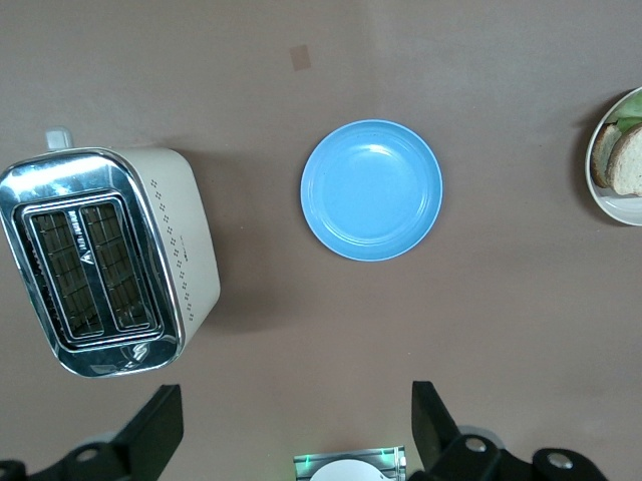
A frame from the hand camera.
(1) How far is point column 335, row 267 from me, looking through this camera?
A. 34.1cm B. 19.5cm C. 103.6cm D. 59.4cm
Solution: D. 59.4cm
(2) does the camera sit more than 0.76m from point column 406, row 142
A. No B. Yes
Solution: A. No
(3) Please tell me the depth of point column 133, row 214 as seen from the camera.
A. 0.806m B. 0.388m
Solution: B. 0.388m
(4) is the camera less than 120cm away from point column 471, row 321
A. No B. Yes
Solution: B. Yes
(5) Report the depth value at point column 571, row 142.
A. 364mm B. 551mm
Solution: B. 551mm
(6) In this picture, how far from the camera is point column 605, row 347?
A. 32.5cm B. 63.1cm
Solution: B. 63.1cm
